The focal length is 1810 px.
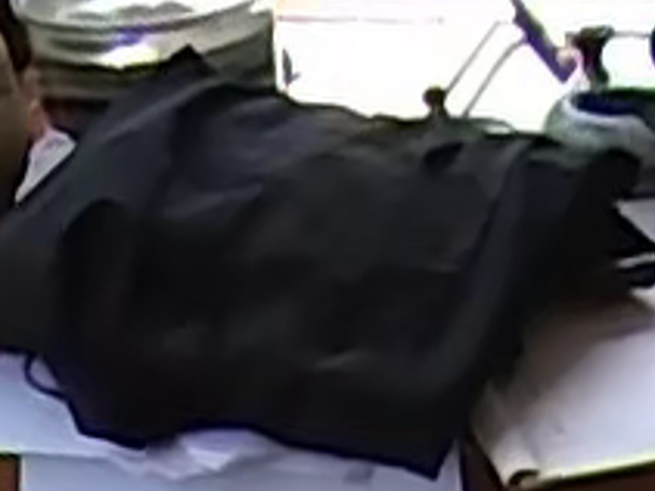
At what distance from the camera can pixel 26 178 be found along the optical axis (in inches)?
39.55

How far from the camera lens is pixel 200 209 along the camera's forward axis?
0.903 metres

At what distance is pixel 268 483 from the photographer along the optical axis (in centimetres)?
78.6

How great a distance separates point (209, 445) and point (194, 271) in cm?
7.8

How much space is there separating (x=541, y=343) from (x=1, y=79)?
0.349m

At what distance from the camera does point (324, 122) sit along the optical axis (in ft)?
3.099

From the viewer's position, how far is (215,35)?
41.49 inches

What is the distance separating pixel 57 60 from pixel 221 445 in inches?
13.77

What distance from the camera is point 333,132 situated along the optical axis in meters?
0.941

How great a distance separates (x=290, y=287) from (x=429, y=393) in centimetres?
8.0

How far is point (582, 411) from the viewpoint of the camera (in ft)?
2.569

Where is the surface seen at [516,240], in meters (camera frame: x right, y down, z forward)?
(0.088, -0.002, 0.848)

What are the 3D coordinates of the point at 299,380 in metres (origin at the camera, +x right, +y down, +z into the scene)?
(-0.012, 0.059, 0.788)

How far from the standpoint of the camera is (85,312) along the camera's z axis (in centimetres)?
77.7

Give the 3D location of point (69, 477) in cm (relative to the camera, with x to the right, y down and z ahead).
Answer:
(-11.7, 10.5, 81.3)

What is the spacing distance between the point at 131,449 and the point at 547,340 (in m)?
0.201

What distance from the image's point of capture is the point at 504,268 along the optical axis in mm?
836
